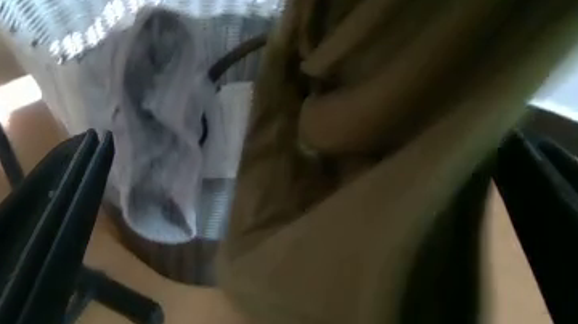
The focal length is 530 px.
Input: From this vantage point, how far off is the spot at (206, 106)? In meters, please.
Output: ~0.492 m
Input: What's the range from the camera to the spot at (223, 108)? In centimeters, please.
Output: ~51.9 cm
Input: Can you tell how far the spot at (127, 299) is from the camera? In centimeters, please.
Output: ~79.9 cm
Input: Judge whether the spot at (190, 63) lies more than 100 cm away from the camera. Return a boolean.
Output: false
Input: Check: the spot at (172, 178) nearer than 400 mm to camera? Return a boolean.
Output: false
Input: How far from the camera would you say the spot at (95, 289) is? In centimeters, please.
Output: ~79.9 cm
